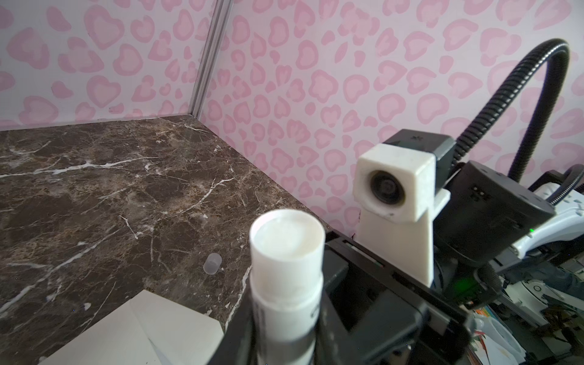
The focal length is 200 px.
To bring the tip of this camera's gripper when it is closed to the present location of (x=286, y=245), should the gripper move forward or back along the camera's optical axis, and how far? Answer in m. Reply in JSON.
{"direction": "back", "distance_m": 0.034}

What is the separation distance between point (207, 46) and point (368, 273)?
77.2 cm

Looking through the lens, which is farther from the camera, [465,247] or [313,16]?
[313,16]

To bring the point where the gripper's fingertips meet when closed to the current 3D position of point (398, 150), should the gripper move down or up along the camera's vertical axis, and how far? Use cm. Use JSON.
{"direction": "up", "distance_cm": 6.6}

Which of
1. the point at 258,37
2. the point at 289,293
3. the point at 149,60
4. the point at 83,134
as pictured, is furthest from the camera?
the point at 258,37

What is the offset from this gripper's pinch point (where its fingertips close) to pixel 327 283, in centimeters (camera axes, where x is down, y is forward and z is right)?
(0.7, 3.1, 2.7)

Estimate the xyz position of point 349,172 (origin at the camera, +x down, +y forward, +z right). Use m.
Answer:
(-0.030, 0.662, 0.213)

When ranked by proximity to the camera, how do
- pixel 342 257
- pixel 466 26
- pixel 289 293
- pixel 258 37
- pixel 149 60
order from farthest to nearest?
pixel 258 37 → pixel 149 60 → pixel 466 26 → pixel 342 257 → pixel 289 293

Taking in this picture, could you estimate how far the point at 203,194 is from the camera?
1.596 feet

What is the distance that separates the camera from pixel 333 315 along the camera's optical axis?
74 millimetres

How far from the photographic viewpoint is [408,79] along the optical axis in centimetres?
53.7

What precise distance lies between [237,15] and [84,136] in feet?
1.716

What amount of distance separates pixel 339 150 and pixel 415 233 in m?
0.558

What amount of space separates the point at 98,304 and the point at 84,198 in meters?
0.178

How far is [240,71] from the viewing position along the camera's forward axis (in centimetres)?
68.7

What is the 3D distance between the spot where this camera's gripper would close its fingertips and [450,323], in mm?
94

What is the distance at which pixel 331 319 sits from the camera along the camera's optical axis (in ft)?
0.234

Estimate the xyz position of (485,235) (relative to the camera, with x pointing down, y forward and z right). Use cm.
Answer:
(3.6, 14.6, 14.4)

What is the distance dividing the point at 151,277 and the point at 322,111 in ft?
1.869

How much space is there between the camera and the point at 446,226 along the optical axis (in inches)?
6.38

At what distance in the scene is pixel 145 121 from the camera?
57.4 centimetres

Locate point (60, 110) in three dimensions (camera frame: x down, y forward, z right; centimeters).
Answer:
(-14.5, 44.1, -48.5)

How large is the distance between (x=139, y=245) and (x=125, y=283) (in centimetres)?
6.0

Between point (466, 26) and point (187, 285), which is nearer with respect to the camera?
point (187, 285)

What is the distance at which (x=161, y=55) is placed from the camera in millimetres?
563

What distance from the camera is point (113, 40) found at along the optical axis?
0.454m
